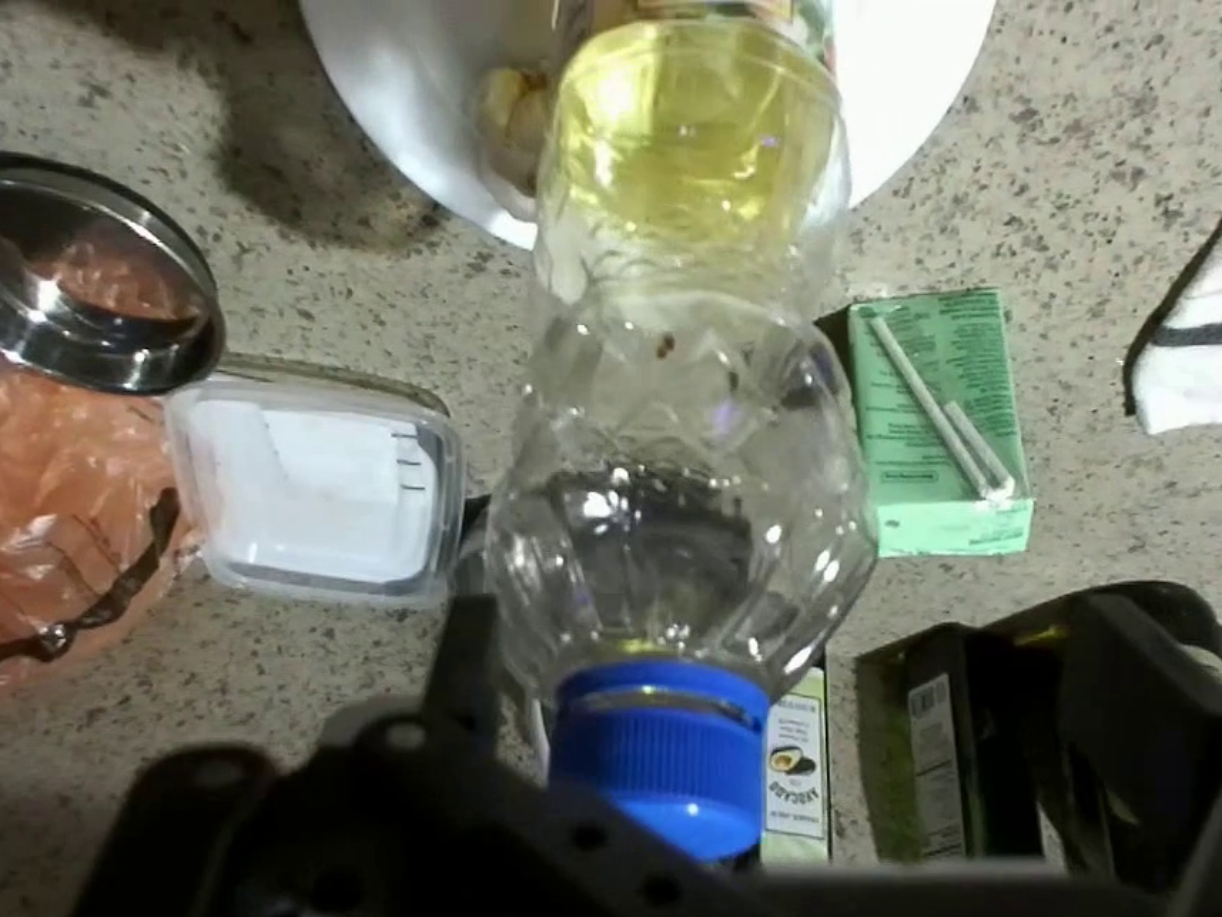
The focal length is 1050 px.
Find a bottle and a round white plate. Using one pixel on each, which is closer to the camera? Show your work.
Bottle: pixel (678, 536), depth ≈ 19.9 cm
Round white plate: pixel (411, 52), depth ≈ 36.3 cm
Depths: 19.9 < 36.3
Answer: bottle
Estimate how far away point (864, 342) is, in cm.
44.7
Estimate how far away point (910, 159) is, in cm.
39.4
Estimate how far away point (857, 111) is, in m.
0.364
